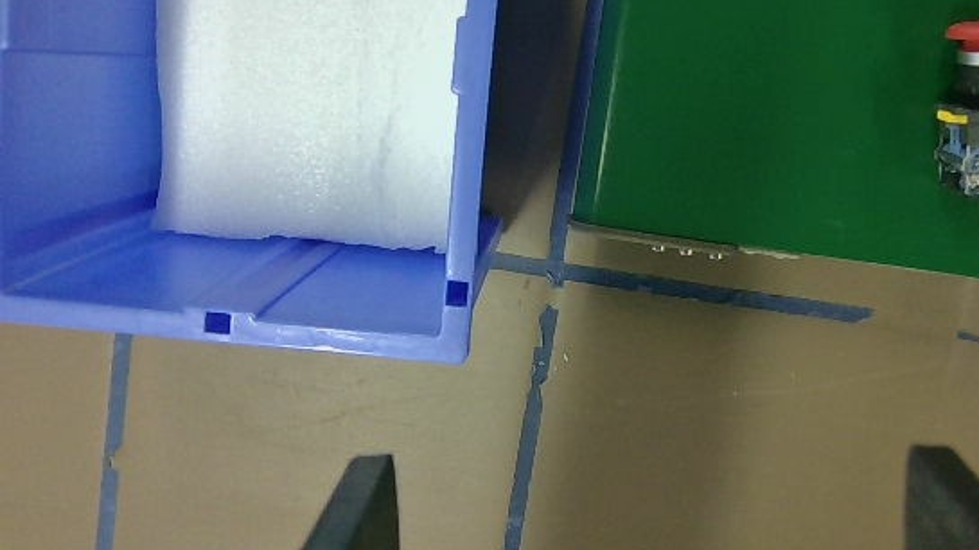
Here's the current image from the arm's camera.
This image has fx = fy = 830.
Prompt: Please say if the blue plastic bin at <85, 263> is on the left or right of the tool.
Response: left

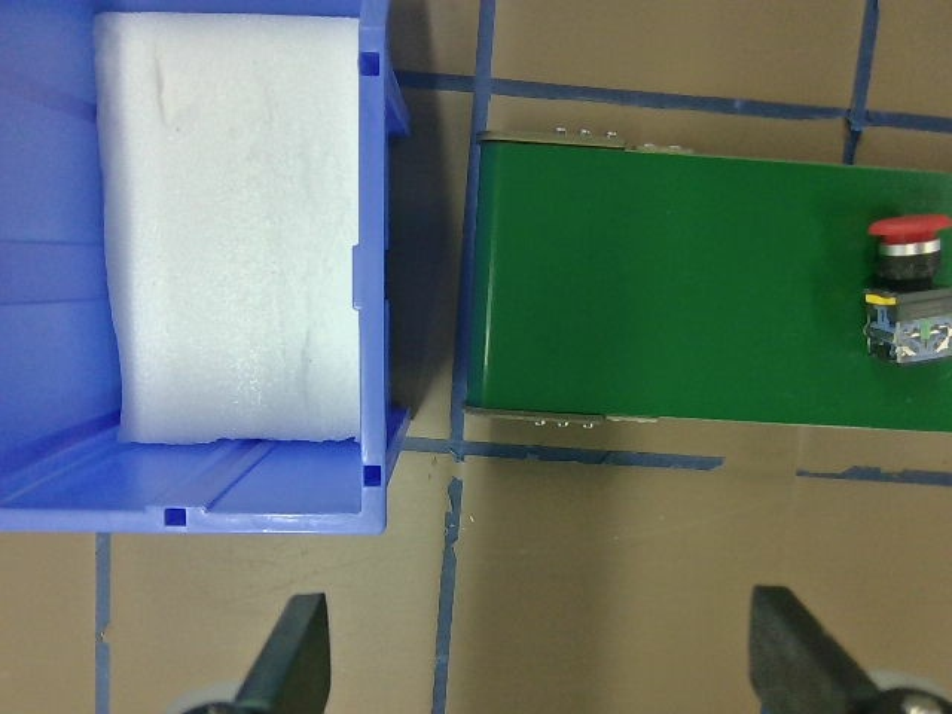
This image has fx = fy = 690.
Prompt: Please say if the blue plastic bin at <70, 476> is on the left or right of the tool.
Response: left

